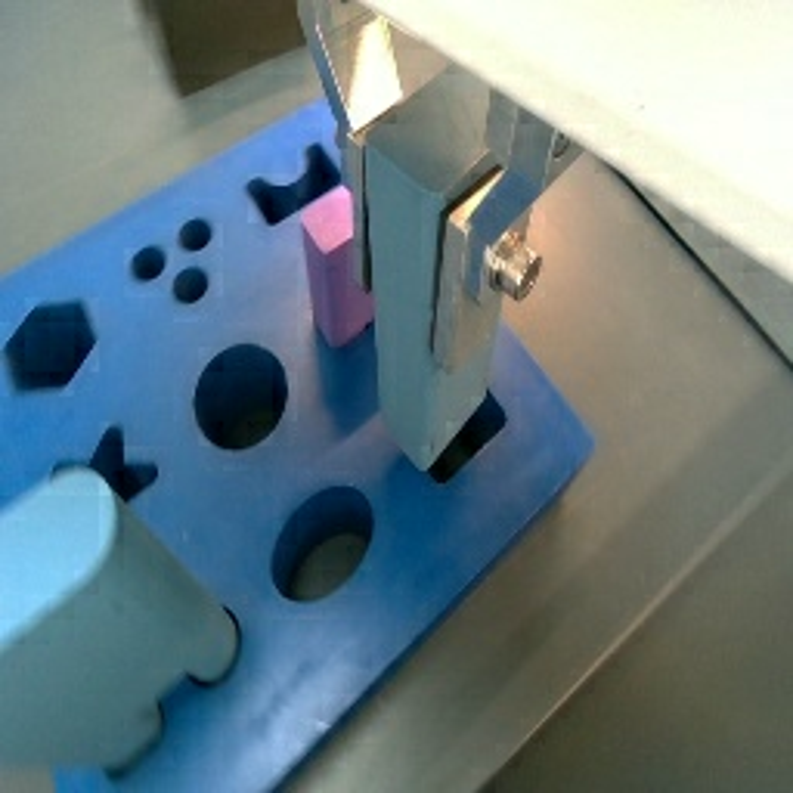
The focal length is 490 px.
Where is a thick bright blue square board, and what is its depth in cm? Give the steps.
Location: (153, 336)
Endpoints: (37, 260), (380, 676)
Size in pixels = √((380 - 37)² + (676 - 260)²) = 539 px
Real size ≈ 23.4 cm
Depth = focal length × real size / size in pixels = 490 × 23.4 / 539 = 21.3 cm
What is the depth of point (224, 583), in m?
0.192
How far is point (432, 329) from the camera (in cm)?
15.0
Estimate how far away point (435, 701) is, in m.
0.223
